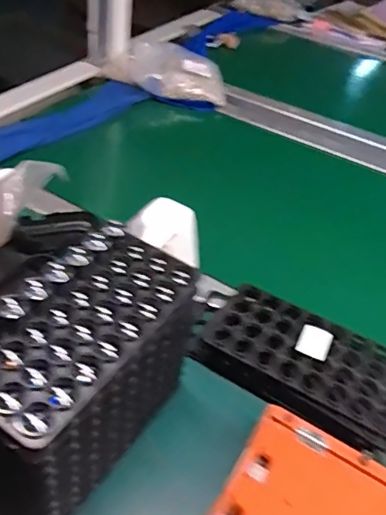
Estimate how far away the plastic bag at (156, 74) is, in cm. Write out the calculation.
Edge pixels: (104, 64), (224, 104)
Physical size ≈ 25.7 cm
Size in pixels = √((224 − 104)² + (104 − 64)²) = 126 px
Focal length ≈ 520 px
Depth = focal length × physical size ÷ size in pixels = 520 × 25.7 ÷ 126 = 106.1 cm
